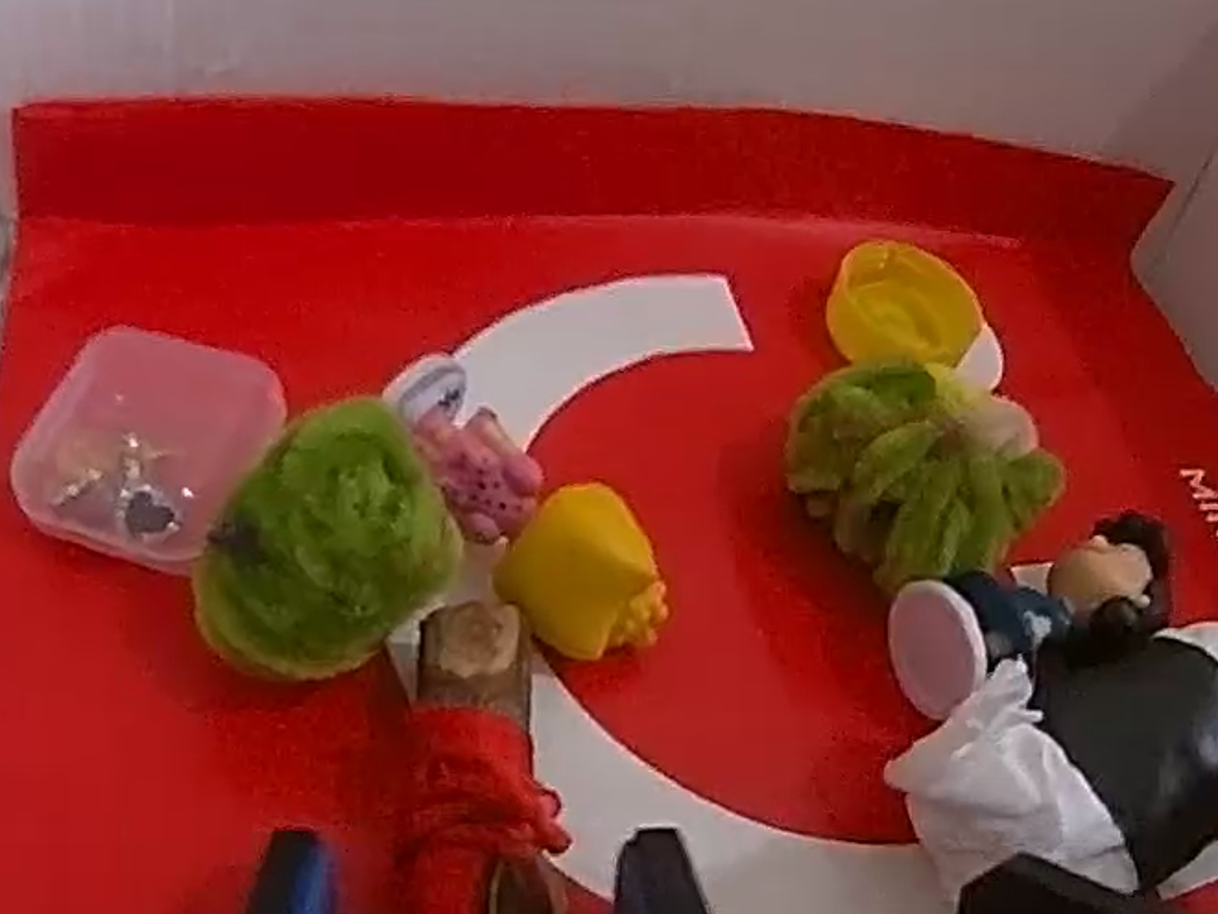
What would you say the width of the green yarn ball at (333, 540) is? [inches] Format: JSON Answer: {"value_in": 1.3}
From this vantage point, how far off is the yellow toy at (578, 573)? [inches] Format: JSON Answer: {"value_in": 5.8}
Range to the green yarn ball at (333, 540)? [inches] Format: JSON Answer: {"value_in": 5.2}
